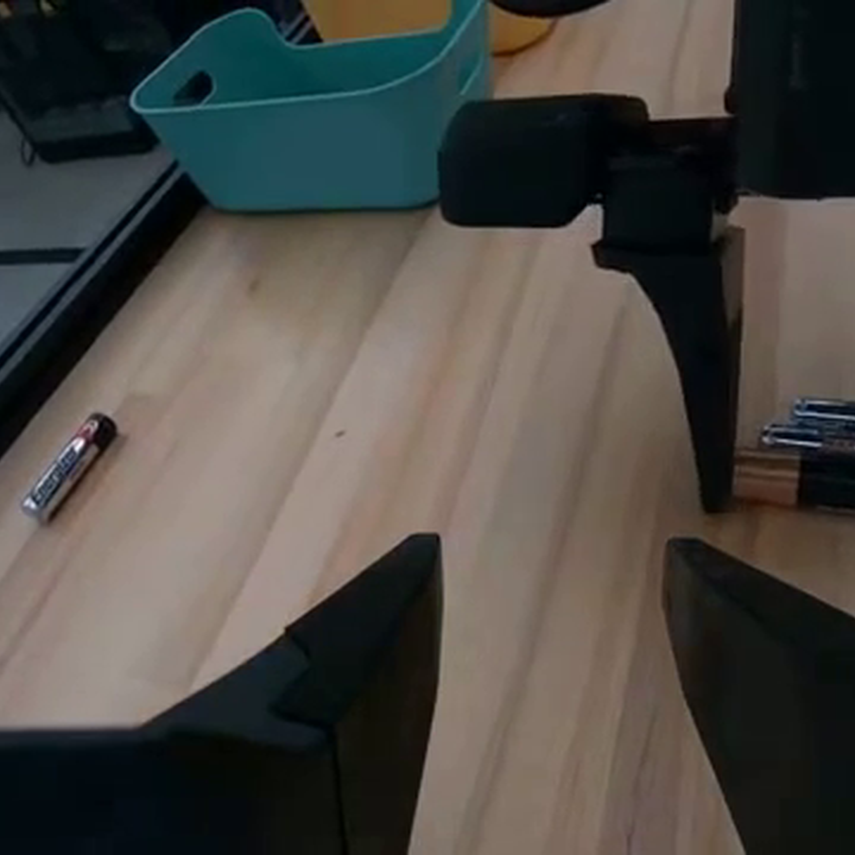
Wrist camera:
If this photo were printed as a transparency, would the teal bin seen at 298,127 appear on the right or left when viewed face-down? right
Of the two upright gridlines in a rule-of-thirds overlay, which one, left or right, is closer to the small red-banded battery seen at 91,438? left
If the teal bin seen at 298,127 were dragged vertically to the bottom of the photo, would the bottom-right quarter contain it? no
